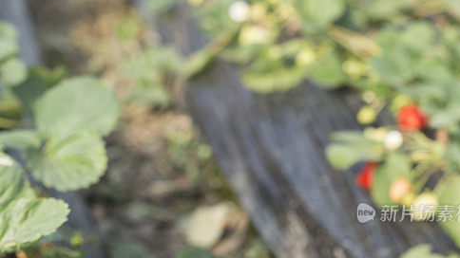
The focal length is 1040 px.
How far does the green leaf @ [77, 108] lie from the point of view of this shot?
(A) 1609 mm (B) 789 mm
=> B
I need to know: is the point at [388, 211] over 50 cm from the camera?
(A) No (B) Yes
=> B
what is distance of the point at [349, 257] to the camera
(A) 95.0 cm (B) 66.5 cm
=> A
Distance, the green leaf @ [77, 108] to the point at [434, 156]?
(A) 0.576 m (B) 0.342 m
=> B
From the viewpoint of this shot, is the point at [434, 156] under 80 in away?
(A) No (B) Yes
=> B
